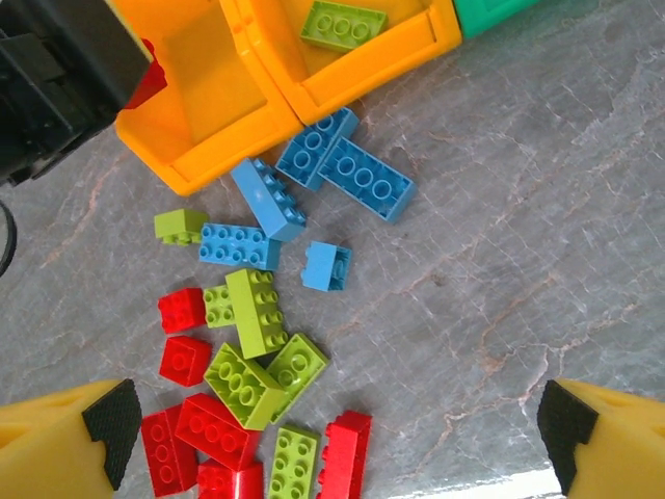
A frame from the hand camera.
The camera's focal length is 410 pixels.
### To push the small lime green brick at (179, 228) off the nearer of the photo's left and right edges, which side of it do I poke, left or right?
right

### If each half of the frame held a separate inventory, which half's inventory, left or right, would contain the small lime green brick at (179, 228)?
left

